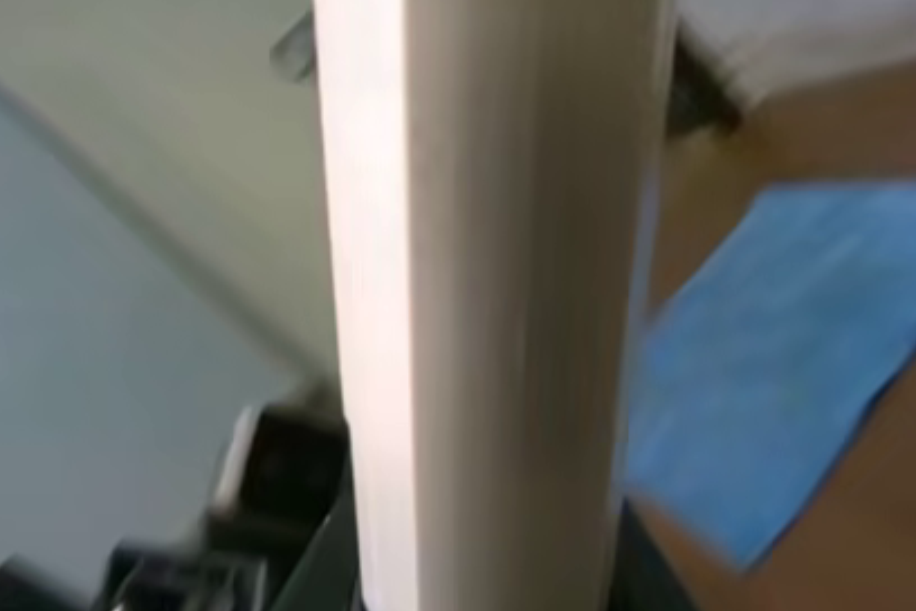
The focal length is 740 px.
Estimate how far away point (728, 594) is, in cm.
40.9
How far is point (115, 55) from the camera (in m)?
1.51
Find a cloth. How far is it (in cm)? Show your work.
Position in the image: (786, 335)
Endpoints: (659, 503), (909, 180)
Apparent size = √((909 − 659)² + (503 − 180)²) = 408 px
Physical size ≈ 30.4 cm
Depth = focal length × physical size / apparent size = 740 × 30.4 / 408 = 55.1 cm
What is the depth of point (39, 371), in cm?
122.0
